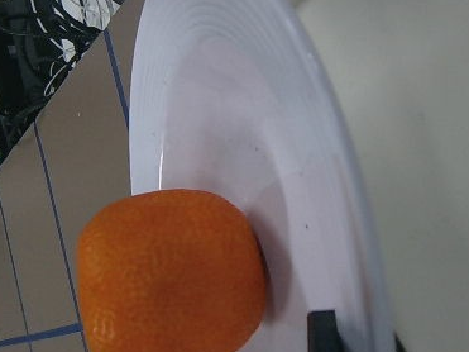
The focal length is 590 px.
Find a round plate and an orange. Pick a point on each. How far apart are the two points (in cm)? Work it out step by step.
Round plate: pixel (237, 118), depth ≈ 21.8 cm
Orange: pixel (172, 281), depth ≈ 21.4 cm
Gap in the image plane ≈ 6.4 cm
Depth gap = 21.8 - 21.4 = 0.4 cm
Total distance = √(gap in the image plane² + depth gap²) = √(6.4² + 0.4²) = 6.4 cm
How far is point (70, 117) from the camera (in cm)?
57.5
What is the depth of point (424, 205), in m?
0.256
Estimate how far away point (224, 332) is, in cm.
22.1
